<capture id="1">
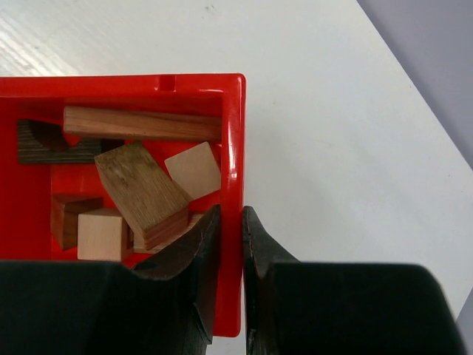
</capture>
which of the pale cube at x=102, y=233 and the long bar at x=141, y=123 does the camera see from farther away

pale cube

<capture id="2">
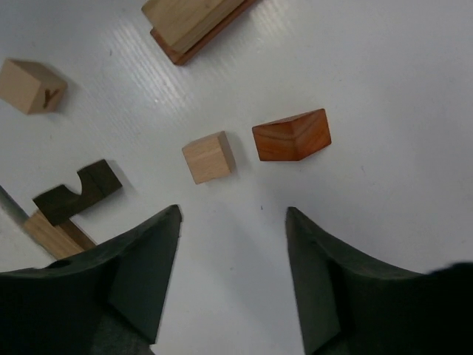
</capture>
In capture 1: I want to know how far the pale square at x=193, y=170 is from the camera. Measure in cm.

19.9

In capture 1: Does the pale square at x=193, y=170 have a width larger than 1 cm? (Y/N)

Y

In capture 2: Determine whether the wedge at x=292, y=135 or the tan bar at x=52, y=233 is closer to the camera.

wedge

